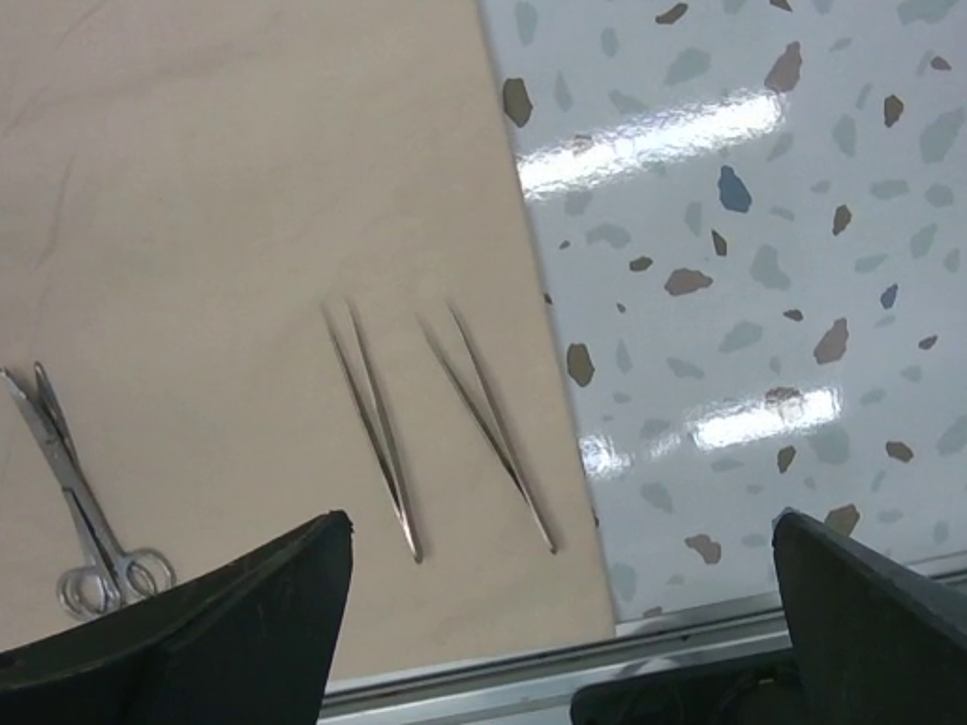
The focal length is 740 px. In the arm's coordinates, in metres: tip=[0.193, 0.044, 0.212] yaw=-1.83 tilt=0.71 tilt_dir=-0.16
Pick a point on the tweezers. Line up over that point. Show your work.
Tweezers: at (492, 427)
Where the gripper would land: (604, 407)
Gap right in the image ≈ -0.053 m
Gap up in the image ≈ -0.010 m
Image right, in the arm's axes = (cos(yaw), sin(yaw)) = (cos(-1.83), sin(-1.83)) = (-0.256, -0.967)
Image up, in the arm's axes = (-sin(yaw), cos(yaw)) = (0.967, -0.256)
Move = gap right × image right + gap up × image up = -0.053 × (-0.256, -0.967) + (-0.010) × (0.967, -0.256) = (0.004, 0.054) m
New position = tip + move = (0.193, 0.044) + (0.004, 0.054) = (0.197, 0.098) m
Distance to move = √(0.004² + 0.054²) = 0.054 m
Lined up before moving (within 0.02 m)? 0.054 ≥ 0.02, so no
